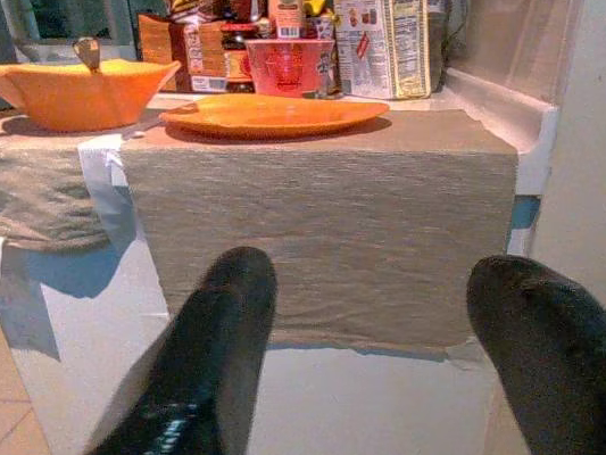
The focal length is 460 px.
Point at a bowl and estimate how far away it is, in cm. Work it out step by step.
Position in the image: (287, 67)
Edges: (250, 68), (330, 68)
Size in pixels = 330 - 250 = 80 px
Physical size ~ 11.4 cm
Depth = focal length * physical size / size in pixels = 460 * 11.4 / 80 = 65.5 cm
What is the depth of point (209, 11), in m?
0.744
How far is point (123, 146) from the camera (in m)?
0.396
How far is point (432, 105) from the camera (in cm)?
62.5
